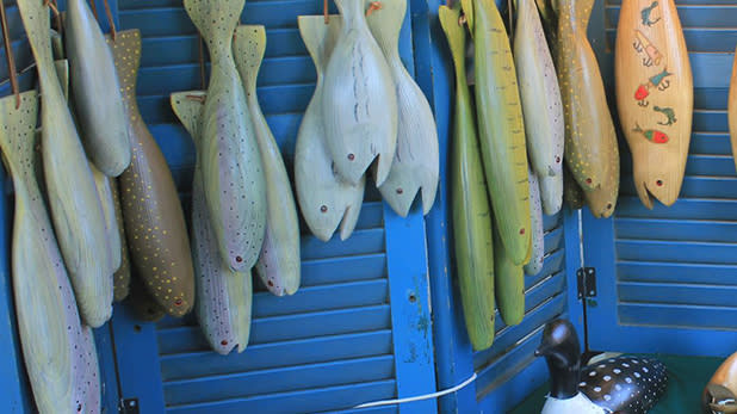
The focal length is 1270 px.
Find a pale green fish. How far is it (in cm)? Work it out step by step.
Pixel: (276, 177)
Opposite edges: (247, 26), (288, 294)
Size in pixels = sqrt((288 - 247)^2 + (294 - 26)^2) = 271 px
Real size ≈ 33.7 cm
Depth = focal length * real size / size in pixels = 1270 * 33.7 / 271 = 157.9 cm
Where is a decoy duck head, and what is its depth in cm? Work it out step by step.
Pixel: (561, 358)
Opposite edges: (557, 320), (565, 397)
Size in pixels = sqrt((565 - 557)^2 + (397 - 320)^2) = 77 px
Real size ≈ 10.5 cm
Depth = focal length * real size / size in pixels = 1270 * 10.5 / 77 = 173.2 cm
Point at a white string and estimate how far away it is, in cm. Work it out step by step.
Pixel: (419, 396)
Opposite edges: (353, 408), (475, 379)
Size in pixels = sqrt((475 - 353)^2 + (408 - 379)^2) = 125 px
Real size ≈ 16.7 cm
Depth = focal length * real size / size in pixels = 1270 * 16.7 / 125 = 169.7 cm
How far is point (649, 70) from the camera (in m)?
1.823
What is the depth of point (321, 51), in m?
1.603
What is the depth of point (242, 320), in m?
1.606
